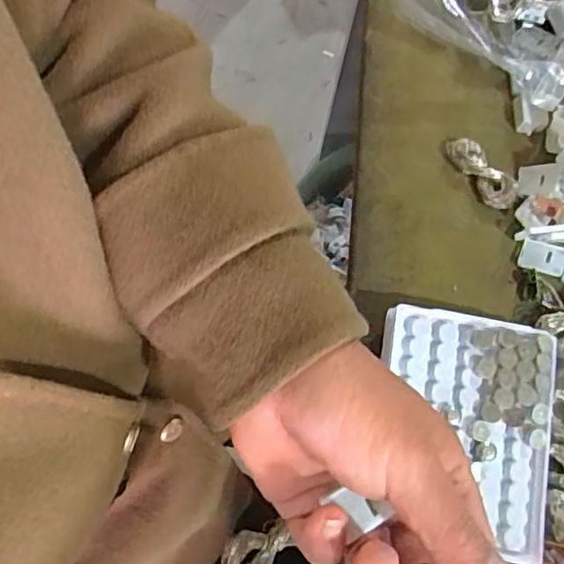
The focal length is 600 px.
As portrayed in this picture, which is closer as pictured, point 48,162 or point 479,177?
point 48,162

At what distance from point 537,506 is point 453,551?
0.151 meters

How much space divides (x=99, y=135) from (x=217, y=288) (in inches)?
3.39

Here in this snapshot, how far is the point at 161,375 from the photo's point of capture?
1.193 feet

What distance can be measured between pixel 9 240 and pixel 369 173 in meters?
0.256

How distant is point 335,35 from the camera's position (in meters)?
1.201

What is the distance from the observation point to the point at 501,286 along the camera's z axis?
0.385 metres

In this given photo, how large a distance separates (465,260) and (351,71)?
1.647ft

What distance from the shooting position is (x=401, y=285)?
383 mm

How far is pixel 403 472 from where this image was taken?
0.206m

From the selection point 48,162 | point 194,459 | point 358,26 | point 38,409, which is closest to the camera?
point 48,162

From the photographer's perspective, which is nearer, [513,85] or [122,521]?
[122,521]

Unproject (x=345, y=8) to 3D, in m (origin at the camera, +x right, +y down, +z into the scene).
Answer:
(0.129, -0.559, 1.239)

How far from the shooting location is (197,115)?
24.8cm

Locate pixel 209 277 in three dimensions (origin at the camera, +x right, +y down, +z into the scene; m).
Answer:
(-0.028, -0.002, 0.228)

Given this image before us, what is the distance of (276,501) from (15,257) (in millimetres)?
141

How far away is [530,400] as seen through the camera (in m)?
0.340

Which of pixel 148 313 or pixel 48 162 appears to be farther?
pixel 148 313

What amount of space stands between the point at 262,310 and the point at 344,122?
2.499 ft

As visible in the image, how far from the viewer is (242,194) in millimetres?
233

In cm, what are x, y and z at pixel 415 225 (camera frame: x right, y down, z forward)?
(8.6, -3.6, 39.2)

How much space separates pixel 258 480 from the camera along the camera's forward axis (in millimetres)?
242

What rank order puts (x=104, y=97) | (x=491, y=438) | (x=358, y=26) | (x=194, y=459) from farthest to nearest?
1. (x=358, y=26)
2. (x=194, y=459)
3. (x=491, y=438)
4. (x=104, y=97)
